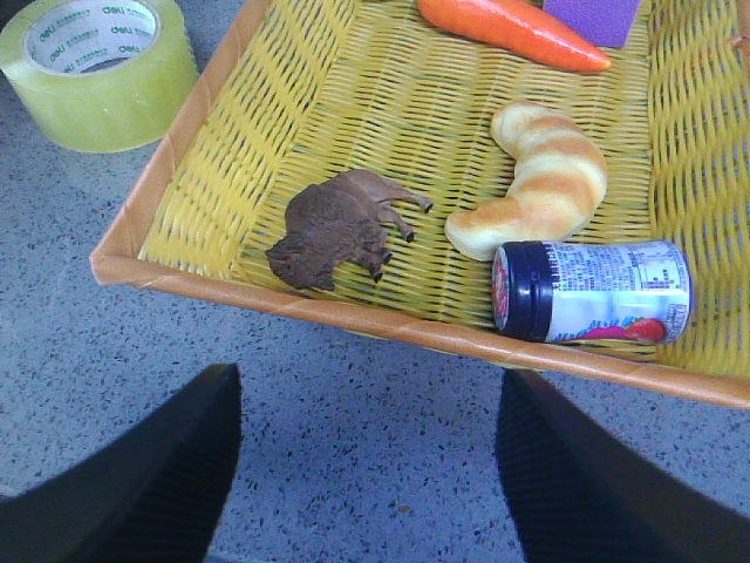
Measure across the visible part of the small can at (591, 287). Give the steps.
Actual size ≈ 4.3 cm
Opposite edges: (591, 244), (591, 338)
Size in the image = 338 - 244 = 94 px
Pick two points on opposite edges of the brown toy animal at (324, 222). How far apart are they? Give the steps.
Actual size ≈ 6.0 cm
Opposite edges: (289, 202), (389, 259)
Size in the image = √((389 - 289)² + (259 - 202)²) = 115 px
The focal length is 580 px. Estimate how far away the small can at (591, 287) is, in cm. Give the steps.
Depth = focal length × actual size / size in the image = 580 × 4.3 / 94 = 26.5 cm
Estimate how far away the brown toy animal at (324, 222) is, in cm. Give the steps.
Depth = focal length × actual size / size in the image = 580 × 6.0 / 115 = 30.3 cm
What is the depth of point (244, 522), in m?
0.249
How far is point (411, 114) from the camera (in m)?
0.370
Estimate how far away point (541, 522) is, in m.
0.094
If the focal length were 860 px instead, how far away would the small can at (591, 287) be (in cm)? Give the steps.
Depth = focal length × actual size / size in the image = 860 × 4.3 / 94 = 39.3 cm
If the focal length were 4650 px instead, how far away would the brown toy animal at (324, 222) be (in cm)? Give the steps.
Depth = focal length × actual size / size in the image = 4650 × 6.0 / 115 = 242.6 cm
